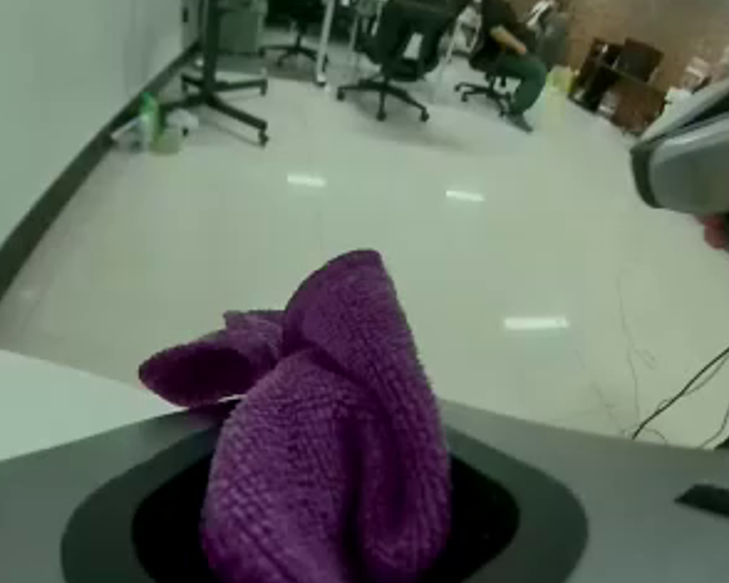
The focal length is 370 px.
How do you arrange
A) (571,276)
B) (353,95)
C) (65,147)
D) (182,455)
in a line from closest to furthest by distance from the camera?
1. (182,455)
2. (65,147)
3. (571,276)
4. (353,95)

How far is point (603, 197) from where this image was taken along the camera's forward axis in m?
2.153

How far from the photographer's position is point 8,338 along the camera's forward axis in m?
0.713

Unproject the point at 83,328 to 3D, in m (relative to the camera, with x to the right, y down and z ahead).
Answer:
(-0.705, 0.125, 0.815)

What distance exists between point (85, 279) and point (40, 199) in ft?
1.075

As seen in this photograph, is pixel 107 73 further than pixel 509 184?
No

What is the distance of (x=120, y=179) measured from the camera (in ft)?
3.955

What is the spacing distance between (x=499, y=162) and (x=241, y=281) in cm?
172.4

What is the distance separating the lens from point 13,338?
2.362 ft

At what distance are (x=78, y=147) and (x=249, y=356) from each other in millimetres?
1473

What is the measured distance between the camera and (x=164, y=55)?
1.657 metres

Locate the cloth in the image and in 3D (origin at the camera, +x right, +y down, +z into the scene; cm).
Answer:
(331, 482), at (-0.6, 3.9, 7.4)

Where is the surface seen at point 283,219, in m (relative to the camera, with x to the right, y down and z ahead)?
(-0.290, -0.255, 1.305)

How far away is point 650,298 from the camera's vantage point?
156.3cm

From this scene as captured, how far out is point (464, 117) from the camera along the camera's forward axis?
97.42 inches

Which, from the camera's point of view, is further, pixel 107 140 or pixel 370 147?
pixel 370 147

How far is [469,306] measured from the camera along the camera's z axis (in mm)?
1270

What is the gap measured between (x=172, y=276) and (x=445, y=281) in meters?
0.893
